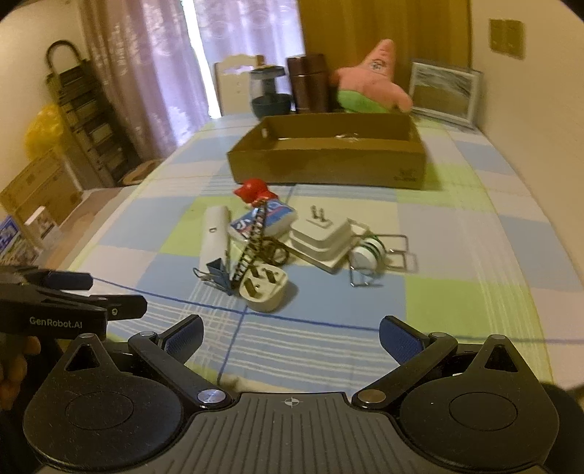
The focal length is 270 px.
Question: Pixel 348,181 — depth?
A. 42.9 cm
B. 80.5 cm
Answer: A

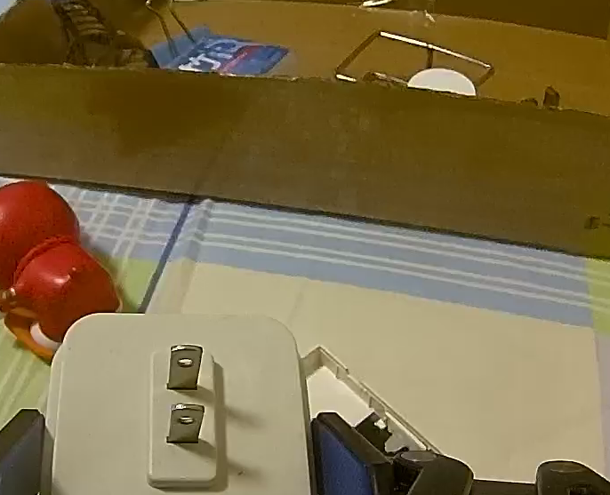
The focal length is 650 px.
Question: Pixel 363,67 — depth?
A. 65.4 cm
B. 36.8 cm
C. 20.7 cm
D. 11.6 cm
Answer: B

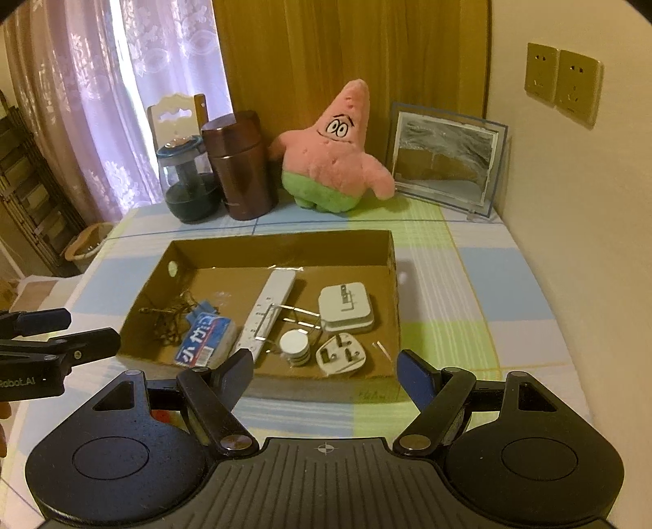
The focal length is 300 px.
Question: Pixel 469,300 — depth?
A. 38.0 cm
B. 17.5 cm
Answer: A

